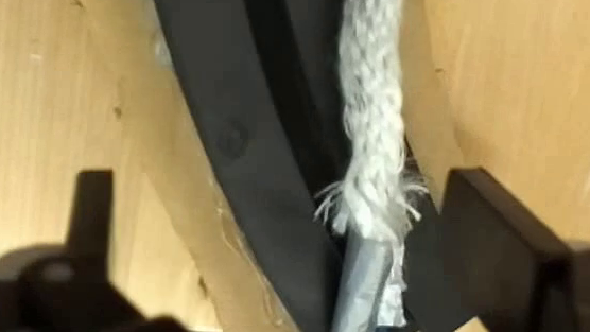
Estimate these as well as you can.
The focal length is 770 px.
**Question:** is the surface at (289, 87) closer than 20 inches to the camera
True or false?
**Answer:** true

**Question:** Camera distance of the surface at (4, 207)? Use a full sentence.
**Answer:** Seen from the camera, the surface at (4, 207) lies at a depth of 12.1 inches.

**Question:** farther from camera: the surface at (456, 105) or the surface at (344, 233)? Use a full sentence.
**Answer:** Checking the surface at (456, 105) against the surface at (344, 233), the farther from the camera turns out to be the surface at (456, 105).

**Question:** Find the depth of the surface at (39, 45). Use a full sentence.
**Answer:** The estimated depth of the surface at (39, 45) from the camera is 11.7 inches.

